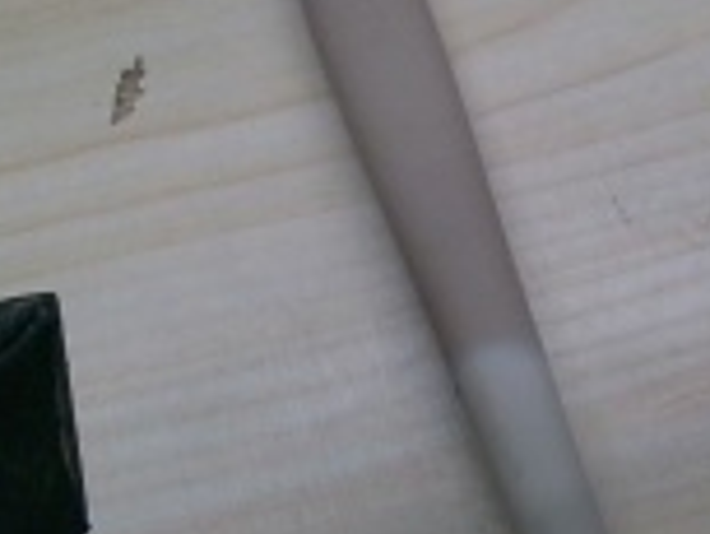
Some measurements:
(1) Give me the range from the camera to the handle located at column 489, row 332. Give it in centimeters.
Solution: 16.4
(2) What depth does the camera see the spot at pixel column 169, row 304 at in centimeters?
Solution: 19.6
(3) Give the depth of the spot at pixel column 160, row 150 relative to the camera. Give it in centimeters.
Solution: 20.9
(4) From the camera, how far is the spot at pixel column 299, row 30 in centimeters?
Solution: 21.5
(5) What is the depth value of the spot at pixel column 415, row 350 in centimeters?
Solution: 18.3
